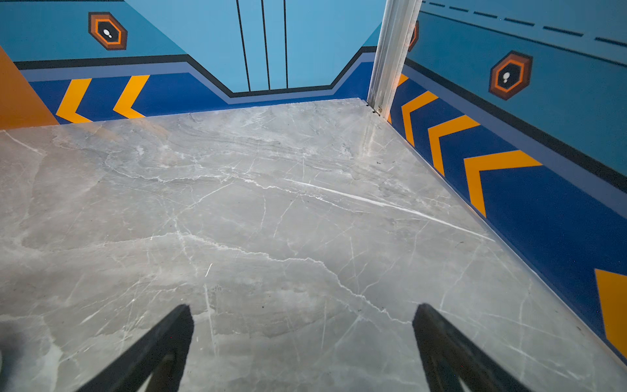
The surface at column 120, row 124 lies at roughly 35 centimetres from the camera.
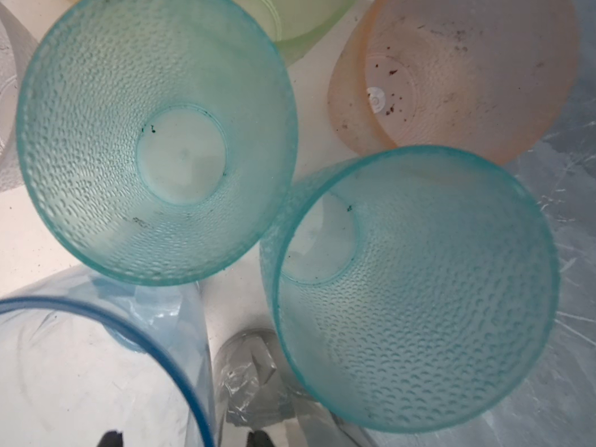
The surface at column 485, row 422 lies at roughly 27 centimetres from the camera.
